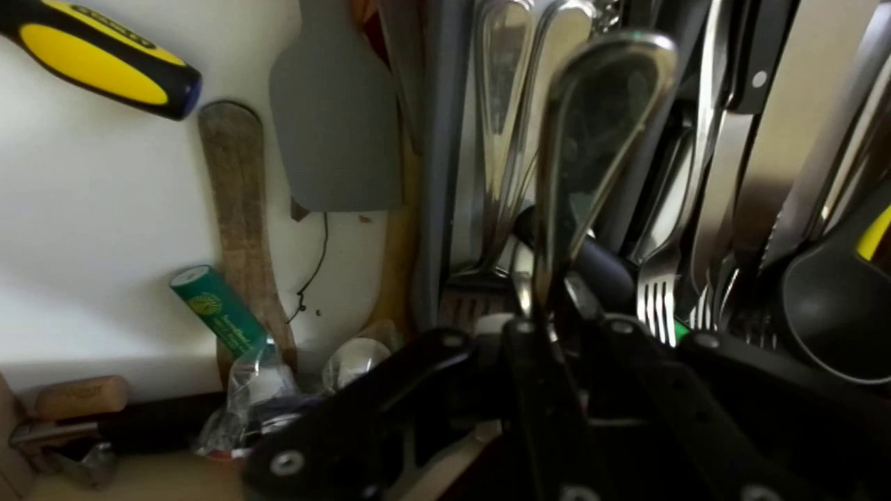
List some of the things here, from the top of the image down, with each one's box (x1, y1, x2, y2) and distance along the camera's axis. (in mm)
- yellow black screwdriver: [0, 0, 201, 120]; 187 mm
- gray spatula: [269, 0, 402, 212]; 223 mm
- wooden utensil handle: [198, 102, 297, 368]; 237 mm
- silver fork: [637, 134, 702, 347]; 285 mm
- green battery: [170, 265, 267, 358]; 274 mm
- silver fork: [688, 284, 715, 330]; 329 mm
- clear plastic bag: [194, 340, 317, 460]; 282 mm
- wine cork: [35, 376, 129, 421]; 316 mm

